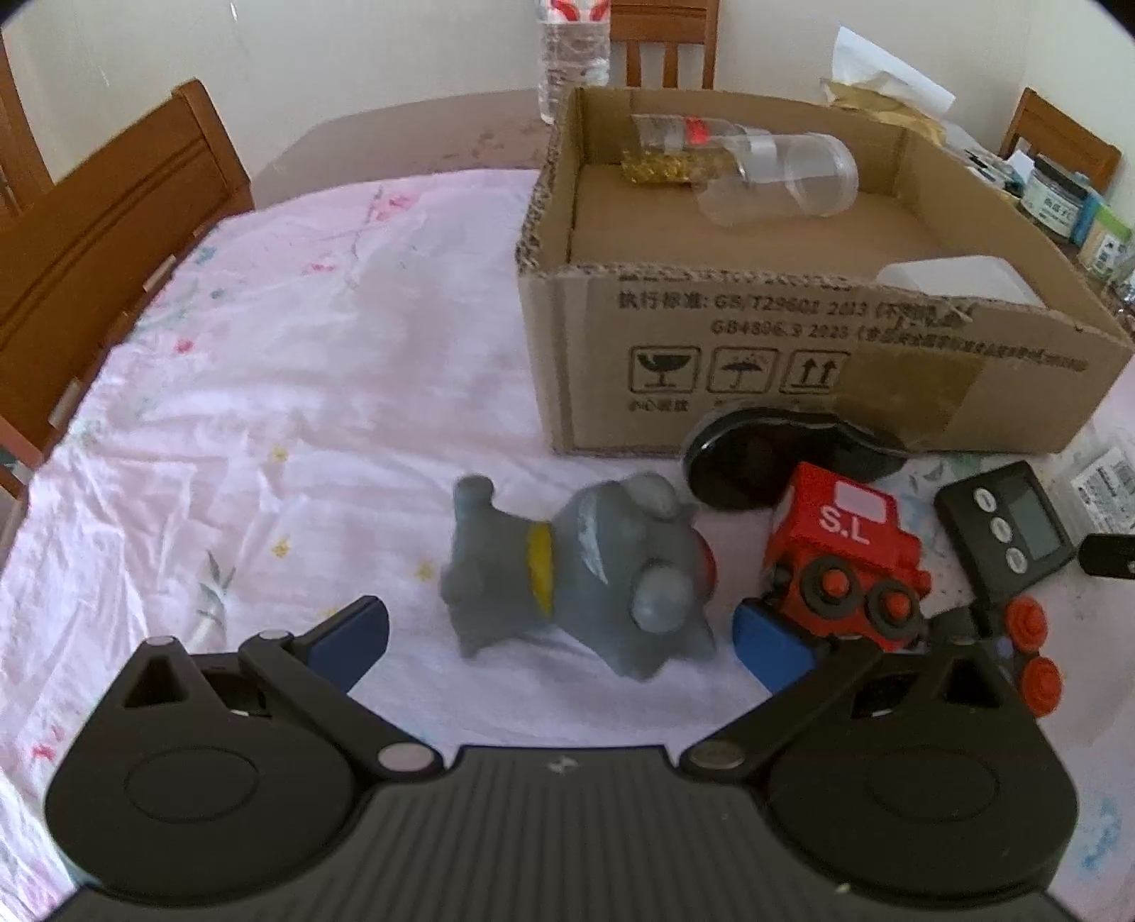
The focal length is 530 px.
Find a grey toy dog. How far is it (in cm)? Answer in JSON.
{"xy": [574, 575], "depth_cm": 12.7}
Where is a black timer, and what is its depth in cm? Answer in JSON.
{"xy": [1006, 532], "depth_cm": 14.7}
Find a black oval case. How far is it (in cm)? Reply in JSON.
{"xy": [772, 454], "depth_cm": 15.4}
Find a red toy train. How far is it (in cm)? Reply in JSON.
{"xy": [843, 559], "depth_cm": 13.0}
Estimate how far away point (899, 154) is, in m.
0.27
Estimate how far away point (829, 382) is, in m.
0.15
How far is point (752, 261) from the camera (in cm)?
23.5
